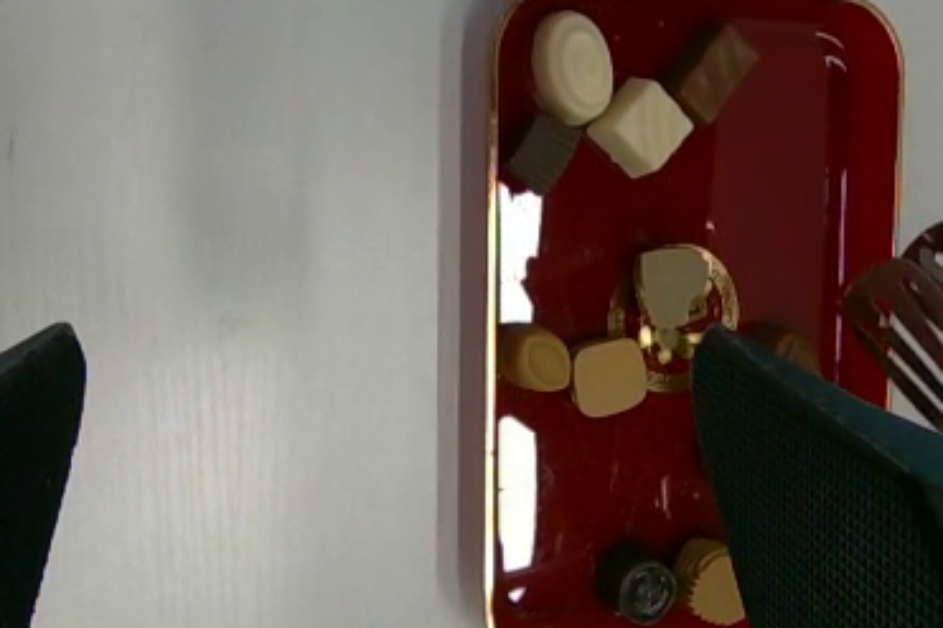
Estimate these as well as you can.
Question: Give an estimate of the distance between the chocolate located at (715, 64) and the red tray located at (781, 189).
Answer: 0.062 meters

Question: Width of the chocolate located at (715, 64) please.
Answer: 0.022 meters

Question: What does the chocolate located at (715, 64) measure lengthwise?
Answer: 0.035 meters

